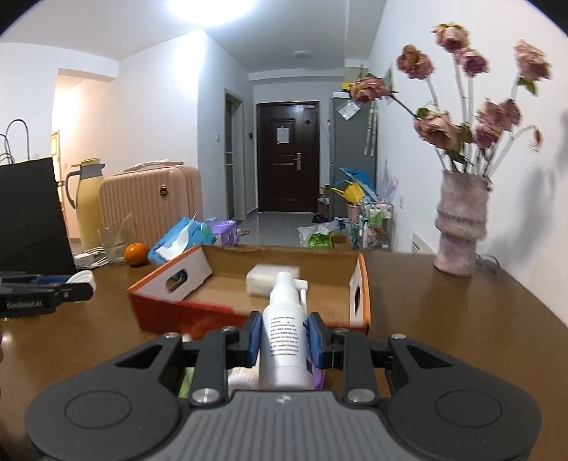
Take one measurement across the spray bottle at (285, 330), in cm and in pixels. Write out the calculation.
Real size ≈ 2.1 cm
Opposite edges: (262, 330), (306, 330)
Apparent size = 306 - 262 = 44 px
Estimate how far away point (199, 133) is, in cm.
261.7
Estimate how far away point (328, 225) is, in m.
2.934
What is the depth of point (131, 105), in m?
2.521
